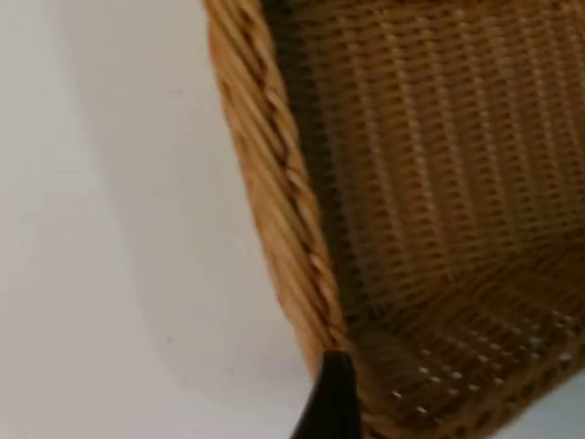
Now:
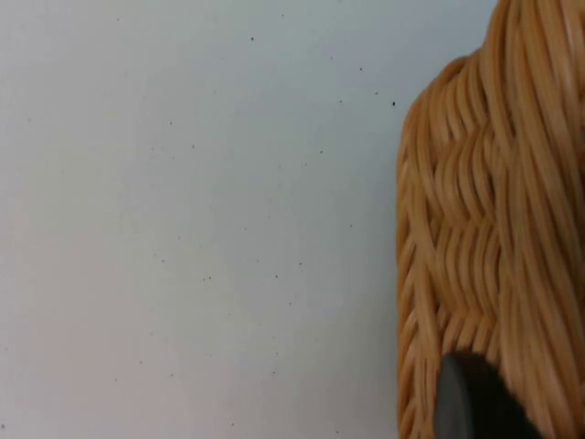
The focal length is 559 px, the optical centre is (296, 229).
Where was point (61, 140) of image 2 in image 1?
out of view
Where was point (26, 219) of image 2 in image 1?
out of view
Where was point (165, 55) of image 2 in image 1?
out of view
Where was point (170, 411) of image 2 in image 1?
[162, 227]
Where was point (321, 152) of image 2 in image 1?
out of view
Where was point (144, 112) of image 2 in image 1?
out of view
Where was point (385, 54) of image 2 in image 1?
out of view
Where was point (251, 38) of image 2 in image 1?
out of view
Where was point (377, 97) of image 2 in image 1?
out of view
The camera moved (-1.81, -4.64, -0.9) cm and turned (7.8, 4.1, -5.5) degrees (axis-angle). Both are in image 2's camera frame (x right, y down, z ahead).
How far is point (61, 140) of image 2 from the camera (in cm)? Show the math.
Same point in image 1: out of view, so can't triangulate
Depth ≈ 20.7 cm
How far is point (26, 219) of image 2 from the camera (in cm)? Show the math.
Same point in image 1: out of view, so can't triangulate
Depth ≈ 19.6 cm
